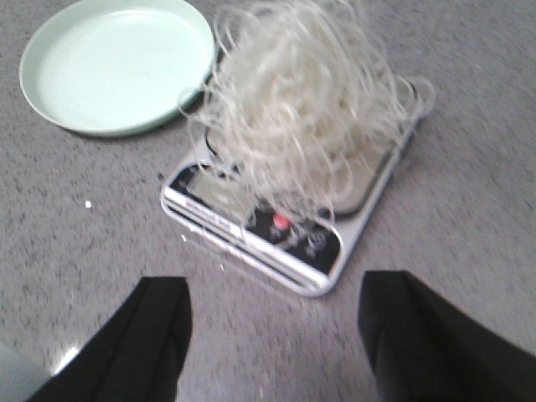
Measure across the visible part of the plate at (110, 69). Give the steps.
Real size ≈ 18.0 cm
Edges: (19, 68), (210, 68)
Size in the image = 210 − 19 = 191 px
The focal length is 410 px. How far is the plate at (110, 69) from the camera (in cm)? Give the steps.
Depth = focal length × real size / size in the image = 410 × 18.0 / 191 = 38.6 cm
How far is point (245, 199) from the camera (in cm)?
31.6
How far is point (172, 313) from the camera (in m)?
0.090
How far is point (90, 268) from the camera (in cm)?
31.5
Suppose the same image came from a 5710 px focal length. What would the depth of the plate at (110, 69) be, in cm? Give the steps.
Depth = focal length × real size / size in the image = 5710 × 18.0 / 191 = 538.1 cm
